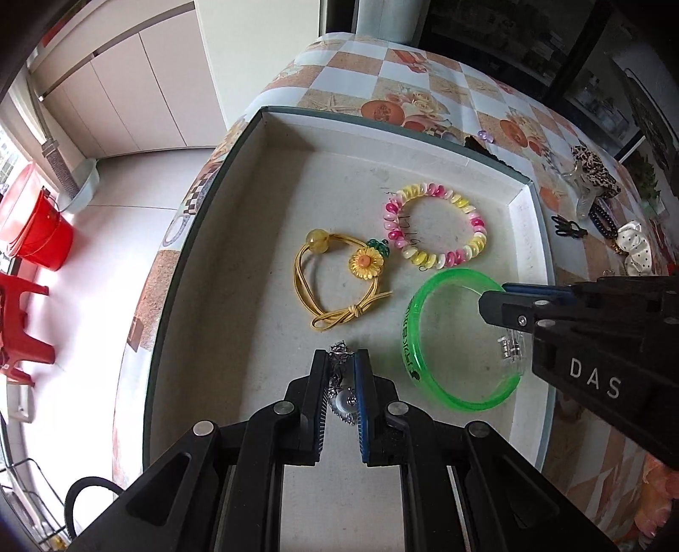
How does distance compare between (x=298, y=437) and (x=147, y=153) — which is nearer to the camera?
(x=298, y=437)

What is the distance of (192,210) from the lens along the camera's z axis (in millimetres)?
156

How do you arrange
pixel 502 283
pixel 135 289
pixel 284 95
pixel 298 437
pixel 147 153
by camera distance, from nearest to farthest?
pixel 298 437 < pixel 502 283 < pixel 284 95 < pixel 135 289 < pixel 147 153

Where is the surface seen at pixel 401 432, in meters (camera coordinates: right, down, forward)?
(0.018, 0.043, 0.069)

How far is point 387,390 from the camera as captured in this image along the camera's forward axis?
91 mm

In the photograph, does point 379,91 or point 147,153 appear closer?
point 379,91

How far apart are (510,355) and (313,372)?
0.118m

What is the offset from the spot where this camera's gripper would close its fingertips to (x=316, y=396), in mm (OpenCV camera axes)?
(-9, 2, -47)

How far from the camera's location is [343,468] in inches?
4.53

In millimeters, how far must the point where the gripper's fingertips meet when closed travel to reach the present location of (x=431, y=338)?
52

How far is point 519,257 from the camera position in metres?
0.164

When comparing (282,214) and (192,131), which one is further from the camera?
(192,131)

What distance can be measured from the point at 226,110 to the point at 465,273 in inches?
26.50

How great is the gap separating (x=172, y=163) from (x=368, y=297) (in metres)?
1.135

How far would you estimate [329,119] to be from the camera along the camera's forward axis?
0.148 meters

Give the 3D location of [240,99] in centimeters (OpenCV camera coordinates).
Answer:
(-24.0, -45.1, 46.2)

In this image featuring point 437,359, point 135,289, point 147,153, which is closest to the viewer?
point 437,359

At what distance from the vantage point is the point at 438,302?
0.480 feet

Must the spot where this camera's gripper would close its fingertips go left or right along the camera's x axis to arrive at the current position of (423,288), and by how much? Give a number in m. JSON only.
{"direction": "right", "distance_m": 0.043}

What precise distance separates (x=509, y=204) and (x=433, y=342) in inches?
5.55

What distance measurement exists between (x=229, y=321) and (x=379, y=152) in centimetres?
14.9

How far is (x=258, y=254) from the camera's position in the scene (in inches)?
5.69

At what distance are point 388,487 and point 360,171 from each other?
0.657 ft

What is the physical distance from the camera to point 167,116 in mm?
614

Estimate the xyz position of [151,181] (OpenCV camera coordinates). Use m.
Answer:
(-0.793, -0.451, 0.805)

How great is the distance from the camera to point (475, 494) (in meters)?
0.045

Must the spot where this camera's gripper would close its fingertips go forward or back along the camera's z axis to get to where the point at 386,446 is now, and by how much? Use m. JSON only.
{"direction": "back", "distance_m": 0.065}
